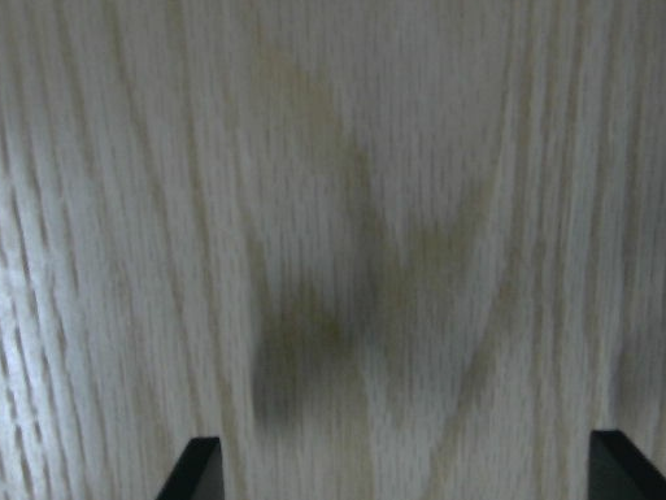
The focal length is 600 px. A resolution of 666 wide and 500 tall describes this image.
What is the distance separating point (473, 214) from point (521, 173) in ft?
0.06

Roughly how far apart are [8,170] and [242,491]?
11.3 cm

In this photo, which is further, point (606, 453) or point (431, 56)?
point (431, 56)

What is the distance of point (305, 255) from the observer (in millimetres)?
169

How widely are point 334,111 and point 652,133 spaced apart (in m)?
0.09

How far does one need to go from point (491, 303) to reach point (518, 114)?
54mm

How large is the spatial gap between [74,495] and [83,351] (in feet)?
0.15

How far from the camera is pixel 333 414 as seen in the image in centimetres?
17.9

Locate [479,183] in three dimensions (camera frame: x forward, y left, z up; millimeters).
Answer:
(165, -41, 18)

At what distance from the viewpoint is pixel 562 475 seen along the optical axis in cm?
18.5

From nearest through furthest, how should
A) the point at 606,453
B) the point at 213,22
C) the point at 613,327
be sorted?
the point at 606,453 < the point at 213,22 < the point at 613,327

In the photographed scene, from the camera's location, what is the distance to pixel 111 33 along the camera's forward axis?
0.509 feet

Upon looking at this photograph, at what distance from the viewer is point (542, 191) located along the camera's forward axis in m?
0.17

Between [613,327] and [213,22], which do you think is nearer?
[213,22]

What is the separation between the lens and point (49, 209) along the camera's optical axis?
0.17 metres

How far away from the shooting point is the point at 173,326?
0.567 ft

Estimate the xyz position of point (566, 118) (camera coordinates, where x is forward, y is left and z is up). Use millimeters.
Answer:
(162, -64, 36)

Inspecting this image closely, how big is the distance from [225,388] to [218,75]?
8.8cm

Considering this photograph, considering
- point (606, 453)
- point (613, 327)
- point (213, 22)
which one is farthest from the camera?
point (613, 327)

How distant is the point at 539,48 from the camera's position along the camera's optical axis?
0.16 meters

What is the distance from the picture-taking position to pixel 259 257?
169 mm

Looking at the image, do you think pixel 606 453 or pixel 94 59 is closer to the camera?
pixel 606 453

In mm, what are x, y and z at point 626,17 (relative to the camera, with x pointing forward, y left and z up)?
(156, -78, 62)
